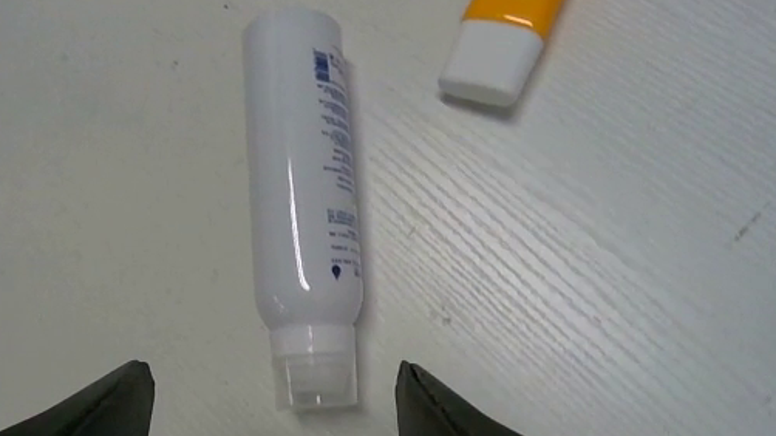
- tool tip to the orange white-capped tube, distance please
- 18.9cm
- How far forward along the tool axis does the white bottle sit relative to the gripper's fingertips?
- 10.1cm
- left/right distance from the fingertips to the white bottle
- right: 0.8cm
